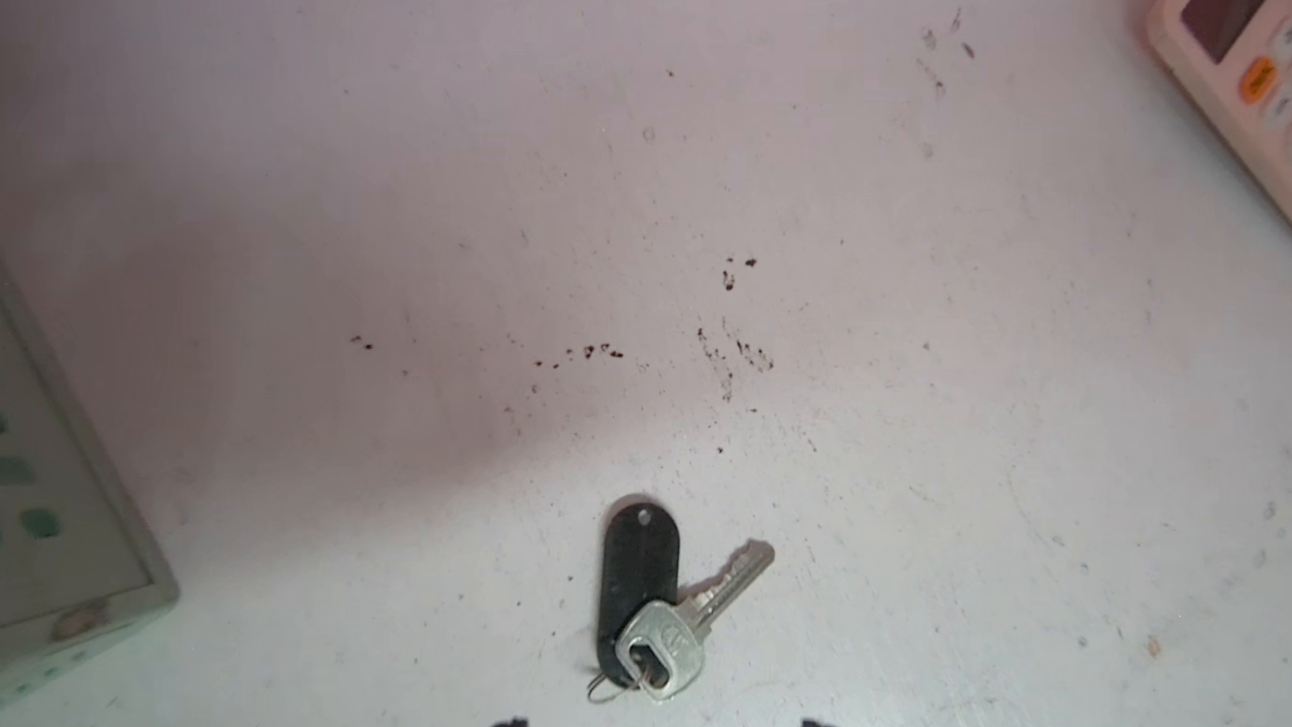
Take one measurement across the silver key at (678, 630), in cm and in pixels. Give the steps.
Actual size ≈ 5.0 cm
Endpoints: (638, 680), (752, 541)
Size in pixels = √((752 - 638)² + (680 - 541)²) = 180 px
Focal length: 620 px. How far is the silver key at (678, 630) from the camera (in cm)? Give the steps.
Distance = focal length × actual size / size in pixels = 620 × 5.0 / 180 = 17.2 cm
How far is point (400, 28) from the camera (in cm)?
18.4
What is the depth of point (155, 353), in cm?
16.6
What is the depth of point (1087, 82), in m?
0.218
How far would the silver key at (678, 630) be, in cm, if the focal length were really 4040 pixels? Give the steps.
Distance = focal length × actual size / size in pixels = 4040 × 5.0 / 180 = 112.2 cm
